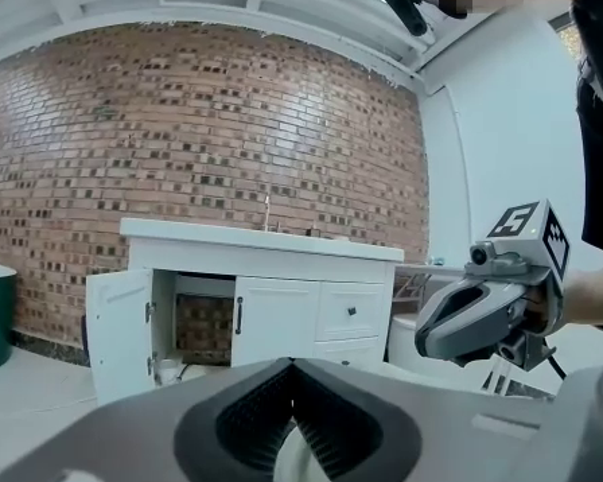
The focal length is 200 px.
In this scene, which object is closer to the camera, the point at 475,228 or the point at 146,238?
the point at 146,238

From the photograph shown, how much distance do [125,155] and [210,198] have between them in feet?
1.899

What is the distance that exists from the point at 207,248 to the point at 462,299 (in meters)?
0.623

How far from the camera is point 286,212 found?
1.188 meters

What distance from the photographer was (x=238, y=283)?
620mm

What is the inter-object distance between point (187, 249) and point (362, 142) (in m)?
1.392

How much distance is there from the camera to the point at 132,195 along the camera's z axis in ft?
2.964

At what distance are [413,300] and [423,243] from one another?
0.507m

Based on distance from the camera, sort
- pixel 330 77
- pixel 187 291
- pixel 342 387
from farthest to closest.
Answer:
pixel 330 77 → pixel 187 291 → pixel 342 387

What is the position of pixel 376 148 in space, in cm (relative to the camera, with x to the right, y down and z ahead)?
(56.8, -71.0, 146.1)

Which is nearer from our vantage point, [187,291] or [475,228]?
[187,291]

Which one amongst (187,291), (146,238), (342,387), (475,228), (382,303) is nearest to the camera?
(342,387)

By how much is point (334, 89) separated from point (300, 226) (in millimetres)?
1130

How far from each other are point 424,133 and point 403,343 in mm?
1837

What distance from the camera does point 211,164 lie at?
1.062 m

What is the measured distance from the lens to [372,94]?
151.6 centimetres

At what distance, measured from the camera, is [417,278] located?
1.365 metres

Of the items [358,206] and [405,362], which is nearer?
[405,362]

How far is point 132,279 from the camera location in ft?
1.398

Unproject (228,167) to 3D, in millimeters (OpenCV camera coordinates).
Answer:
(-411, -422, 1092)

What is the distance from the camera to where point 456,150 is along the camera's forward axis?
1.373 meters

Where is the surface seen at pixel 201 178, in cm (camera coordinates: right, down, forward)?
(-54.7, -35.4, 103.7)

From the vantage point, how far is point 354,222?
4.401 feet
